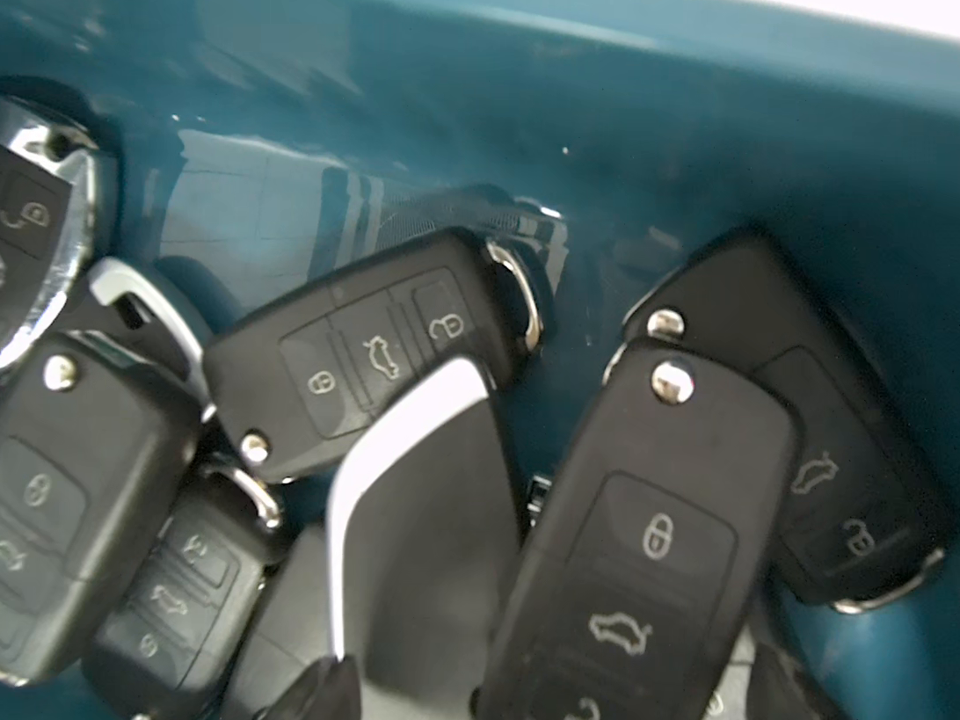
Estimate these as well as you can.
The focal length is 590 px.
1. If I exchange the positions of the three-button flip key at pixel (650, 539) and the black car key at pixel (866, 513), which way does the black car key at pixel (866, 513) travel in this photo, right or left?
left
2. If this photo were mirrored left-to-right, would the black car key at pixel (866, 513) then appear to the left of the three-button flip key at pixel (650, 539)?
yes
